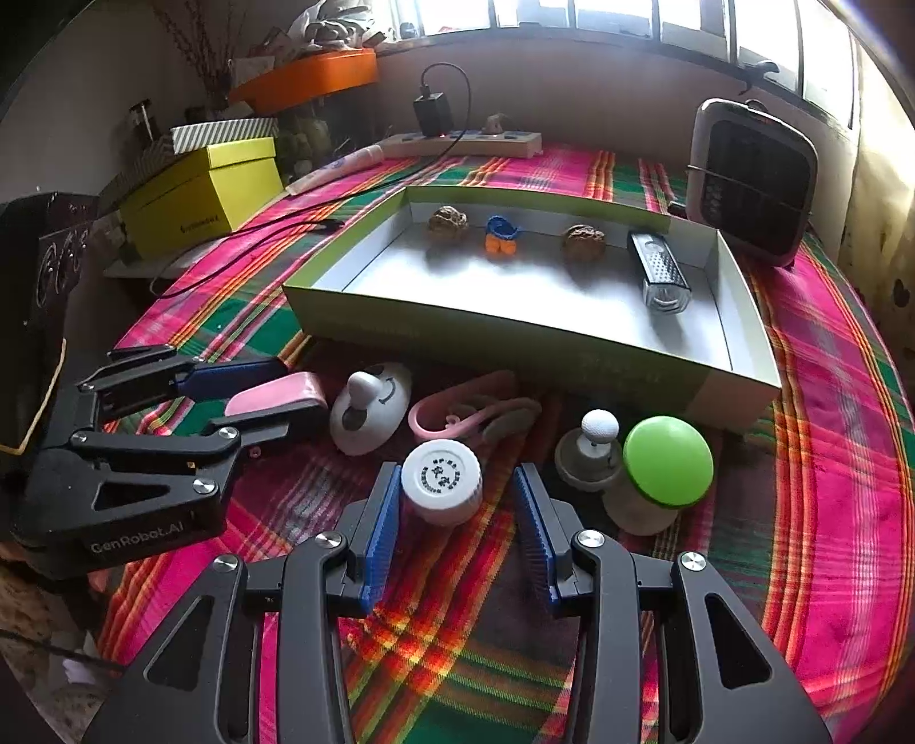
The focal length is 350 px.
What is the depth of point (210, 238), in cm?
36.5
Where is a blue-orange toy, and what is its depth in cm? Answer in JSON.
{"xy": [502, 233], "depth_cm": 21.9}
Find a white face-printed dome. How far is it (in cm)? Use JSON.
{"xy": [372, 406], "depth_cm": 13.1}
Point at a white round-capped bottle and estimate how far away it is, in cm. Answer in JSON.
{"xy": [441, 483], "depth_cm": 11.1}
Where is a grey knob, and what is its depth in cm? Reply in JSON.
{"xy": [592, 449], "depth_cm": 11.1}
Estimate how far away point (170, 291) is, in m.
0.287
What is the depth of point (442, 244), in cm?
24.0
